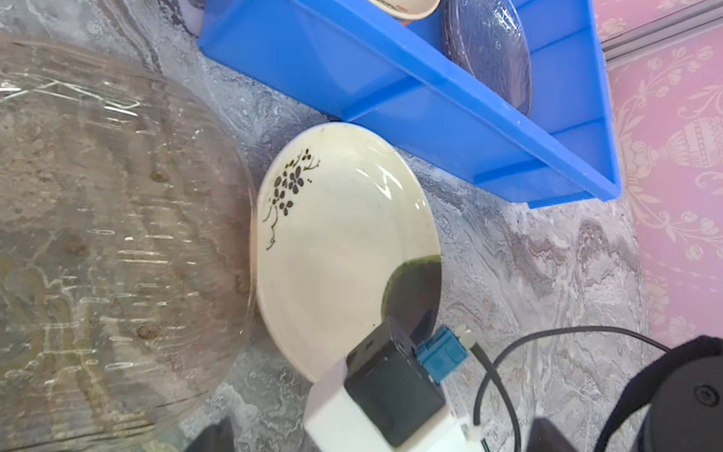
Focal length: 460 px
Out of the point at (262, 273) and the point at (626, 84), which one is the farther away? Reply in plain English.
The point at (626, 84), it's more distant.
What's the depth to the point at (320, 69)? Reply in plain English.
It's 0.244 m away.
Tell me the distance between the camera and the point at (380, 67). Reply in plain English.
Around 0.236 m.
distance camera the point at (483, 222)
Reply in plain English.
Maybe 0.415 m.
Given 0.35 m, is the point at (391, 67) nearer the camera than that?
Yes
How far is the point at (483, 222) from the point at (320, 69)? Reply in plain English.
Approximately 0.230 m.
